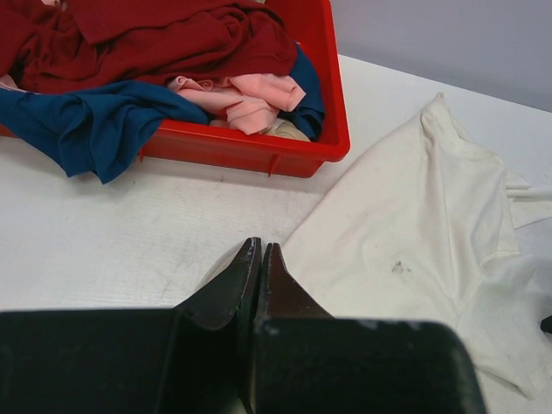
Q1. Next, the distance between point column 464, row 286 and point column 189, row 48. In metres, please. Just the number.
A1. 0.397

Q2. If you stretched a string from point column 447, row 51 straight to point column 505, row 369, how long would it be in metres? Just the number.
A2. 0.490

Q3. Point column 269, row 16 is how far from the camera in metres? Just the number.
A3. 0.426

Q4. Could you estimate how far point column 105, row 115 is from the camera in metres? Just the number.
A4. 0.290

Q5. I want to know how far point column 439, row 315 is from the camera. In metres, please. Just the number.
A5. 0.377

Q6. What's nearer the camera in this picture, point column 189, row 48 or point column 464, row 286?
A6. point column 189, row 48

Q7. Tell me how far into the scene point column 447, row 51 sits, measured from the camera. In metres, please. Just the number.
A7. 0.581

